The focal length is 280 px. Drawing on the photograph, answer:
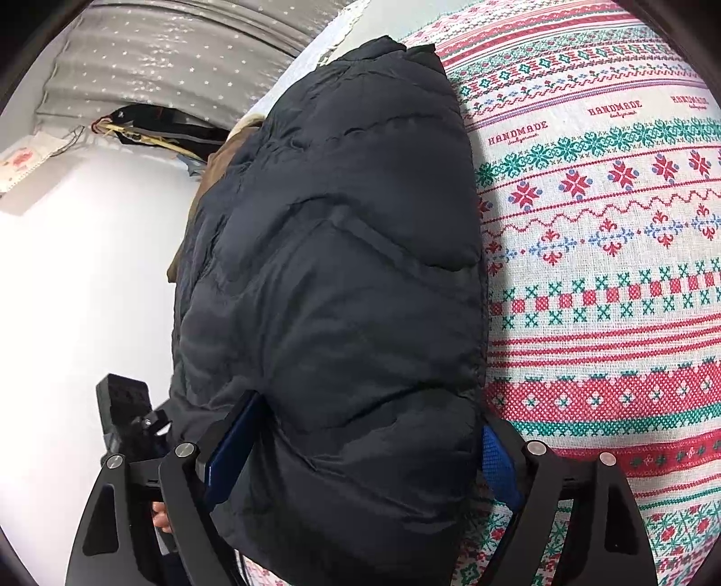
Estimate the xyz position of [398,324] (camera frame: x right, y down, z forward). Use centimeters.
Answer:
(1.2, 0.2, 10.0)

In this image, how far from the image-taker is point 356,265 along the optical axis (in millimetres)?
106

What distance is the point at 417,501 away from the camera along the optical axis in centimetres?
8.6

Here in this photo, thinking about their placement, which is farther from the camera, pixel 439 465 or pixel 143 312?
pixel 143 312

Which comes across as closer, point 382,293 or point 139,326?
point 382,293

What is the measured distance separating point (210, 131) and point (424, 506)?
2.362m

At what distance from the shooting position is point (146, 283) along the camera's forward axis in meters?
1.215

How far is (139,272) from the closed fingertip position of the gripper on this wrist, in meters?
1.717

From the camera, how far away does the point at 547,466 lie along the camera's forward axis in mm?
62

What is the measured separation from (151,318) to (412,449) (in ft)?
5.179

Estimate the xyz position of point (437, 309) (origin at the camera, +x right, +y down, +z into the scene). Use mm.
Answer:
(27, -3, 100)

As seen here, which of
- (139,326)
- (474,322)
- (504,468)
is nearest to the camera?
(504,468)

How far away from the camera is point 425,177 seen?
11.1 cm

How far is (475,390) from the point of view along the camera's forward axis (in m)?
0.098

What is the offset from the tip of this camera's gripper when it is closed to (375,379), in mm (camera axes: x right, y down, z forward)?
(3, -14, -30)

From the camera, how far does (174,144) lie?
1.437 m

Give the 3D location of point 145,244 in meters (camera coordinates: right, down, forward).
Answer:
(-1.361, -0.459, 1.295)

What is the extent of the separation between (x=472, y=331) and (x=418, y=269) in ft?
0.103

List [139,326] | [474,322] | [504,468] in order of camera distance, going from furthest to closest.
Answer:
[139,326], [474,322], [504,468]

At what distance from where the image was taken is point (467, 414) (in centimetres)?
9.3

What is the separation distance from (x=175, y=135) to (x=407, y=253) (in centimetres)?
234.4

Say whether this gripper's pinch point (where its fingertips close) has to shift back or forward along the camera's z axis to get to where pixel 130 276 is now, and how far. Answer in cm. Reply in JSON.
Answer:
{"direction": "forward", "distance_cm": 102.5}

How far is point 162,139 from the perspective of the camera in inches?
53.58

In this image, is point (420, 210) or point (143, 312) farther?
point (143, 312)

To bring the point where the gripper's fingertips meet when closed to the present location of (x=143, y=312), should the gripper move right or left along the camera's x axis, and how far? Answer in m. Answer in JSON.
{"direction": "left", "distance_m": 1.183}

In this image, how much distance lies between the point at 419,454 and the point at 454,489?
0.079 ft

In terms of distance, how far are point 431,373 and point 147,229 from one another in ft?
6.532
